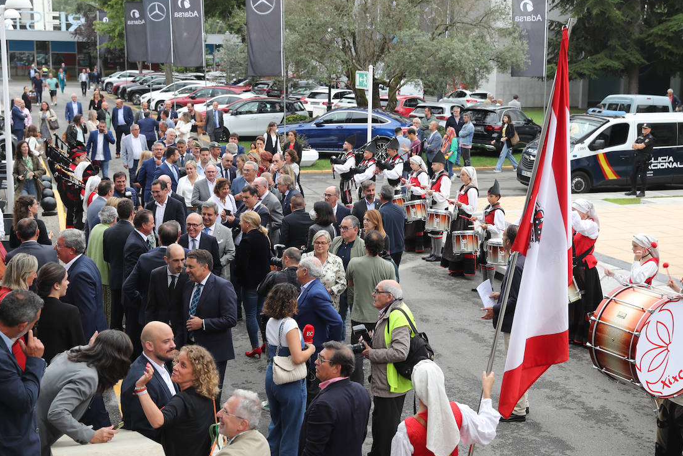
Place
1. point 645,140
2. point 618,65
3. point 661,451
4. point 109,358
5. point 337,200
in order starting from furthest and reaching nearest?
1. point 618,65
2. point 645,140
3. point 337,200
4. point 661,451
5. point 109,358

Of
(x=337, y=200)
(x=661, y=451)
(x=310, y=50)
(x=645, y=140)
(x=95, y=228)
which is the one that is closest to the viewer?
(x=661, y=451)

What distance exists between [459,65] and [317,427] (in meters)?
24.4

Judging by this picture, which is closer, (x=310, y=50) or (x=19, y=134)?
(x=19, y=134)

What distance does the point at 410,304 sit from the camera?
1144 cm

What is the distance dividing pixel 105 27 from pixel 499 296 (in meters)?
45.2

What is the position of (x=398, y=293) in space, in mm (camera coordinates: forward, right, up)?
(6257, 455, -525)

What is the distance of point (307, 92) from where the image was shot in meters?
39.3

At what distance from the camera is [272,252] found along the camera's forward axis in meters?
10.1

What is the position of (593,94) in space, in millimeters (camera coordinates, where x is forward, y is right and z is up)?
(50647, 16515, 8705)

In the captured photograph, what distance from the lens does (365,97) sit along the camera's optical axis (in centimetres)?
3127

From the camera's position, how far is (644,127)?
19.8m

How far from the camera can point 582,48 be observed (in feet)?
139

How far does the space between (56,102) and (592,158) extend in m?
33.0

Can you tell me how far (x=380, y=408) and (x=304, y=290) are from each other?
3.96 ft

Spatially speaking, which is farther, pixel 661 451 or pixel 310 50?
pixel 310 50

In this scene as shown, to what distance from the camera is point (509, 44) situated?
2928cm

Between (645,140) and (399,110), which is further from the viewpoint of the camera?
(399,110)

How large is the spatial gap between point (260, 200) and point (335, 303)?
258cm

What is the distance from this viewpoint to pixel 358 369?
7.00 metres

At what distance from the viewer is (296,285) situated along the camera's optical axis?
7.35 metres

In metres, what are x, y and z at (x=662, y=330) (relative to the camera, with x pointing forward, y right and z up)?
(5.88, 2.43, -0.78)

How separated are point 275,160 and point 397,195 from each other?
2538mm
